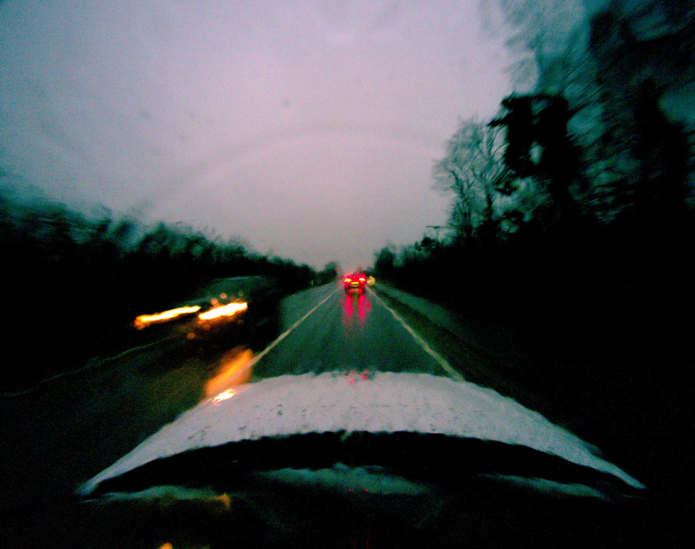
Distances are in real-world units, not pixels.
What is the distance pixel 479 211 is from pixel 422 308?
2360 cm

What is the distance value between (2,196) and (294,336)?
20.7m

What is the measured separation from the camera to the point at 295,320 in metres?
8.63

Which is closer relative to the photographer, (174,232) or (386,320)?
(386,320)

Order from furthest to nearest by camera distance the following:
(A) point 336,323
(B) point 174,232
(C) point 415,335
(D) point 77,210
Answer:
(B) point 174,232 → (D) point 77,210 → (A) point 336,323 → (C) point 415,335

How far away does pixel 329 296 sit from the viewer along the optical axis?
60.9ft

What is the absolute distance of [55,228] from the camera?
68.3ft

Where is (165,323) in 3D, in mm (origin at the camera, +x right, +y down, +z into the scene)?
(-9500, 2542, 13206)

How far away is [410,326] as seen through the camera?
7.40 m

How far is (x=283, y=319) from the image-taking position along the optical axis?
899cm

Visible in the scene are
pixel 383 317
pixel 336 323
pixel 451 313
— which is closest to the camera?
pixel 336 323

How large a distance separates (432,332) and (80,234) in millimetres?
26057

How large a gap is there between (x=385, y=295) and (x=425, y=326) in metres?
12.2

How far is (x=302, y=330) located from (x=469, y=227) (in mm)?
29632

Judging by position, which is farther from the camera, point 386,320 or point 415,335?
point 386,320

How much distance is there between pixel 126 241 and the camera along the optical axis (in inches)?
878

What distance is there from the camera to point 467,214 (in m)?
39.8

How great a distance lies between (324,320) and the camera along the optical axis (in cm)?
900

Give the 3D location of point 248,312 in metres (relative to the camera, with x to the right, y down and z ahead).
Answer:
(-2.96, 1.10, 7.39)

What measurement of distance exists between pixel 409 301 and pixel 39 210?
26057 millimetres

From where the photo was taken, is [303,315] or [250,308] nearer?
[250,308]

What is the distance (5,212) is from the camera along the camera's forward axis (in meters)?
14.2

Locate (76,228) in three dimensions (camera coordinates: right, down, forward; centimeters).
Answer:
(-2026, -323, 1908)
